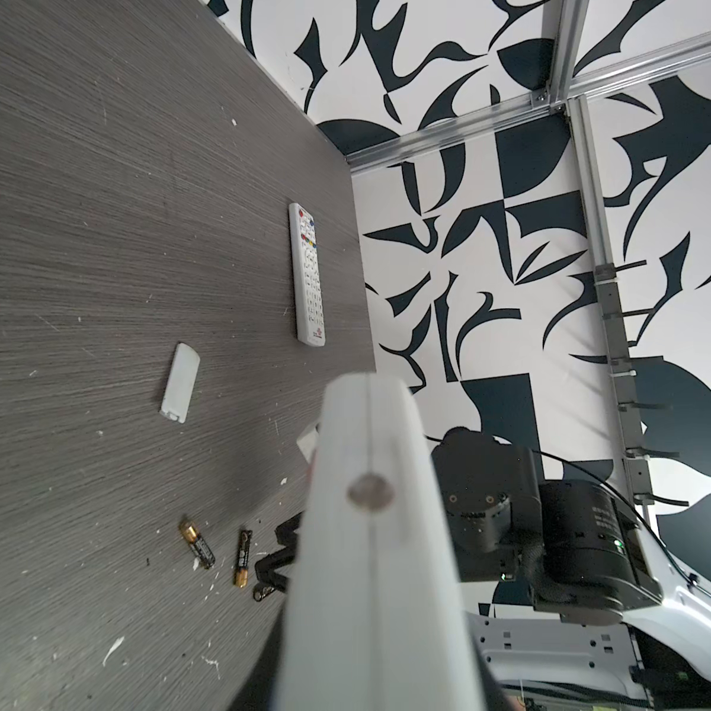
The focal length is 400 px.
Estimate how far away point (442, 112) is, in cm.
77.8
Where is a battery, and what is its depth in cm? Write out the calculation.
Pixel: (188, 529)
Edge pixels: (182, 520), (212, 566)
Apparent size = √((212 − 182)² + (566 − 520)²) = 55 px
Real size ≈ 4.6 cm
Depth = focal length × real size ÷ apparent size = 400 × 4.6 ÷ 55 = 33.5 cm
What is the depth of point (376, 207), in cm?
88.3
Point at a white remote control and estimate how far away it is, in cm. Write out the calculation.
Pixel: (306, 272)
Edge pixels: (302, 207), (312, 345)
Apparent size = √((312 − 302)² + (345 − 207)²) = 138 px
Real size ≈ 18.4 cm
Depth = focal length × real size ÷ apparent size = 400 × 18.4 ÷ 138 = 53.3 cm
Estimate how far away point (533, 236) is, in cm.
77.9
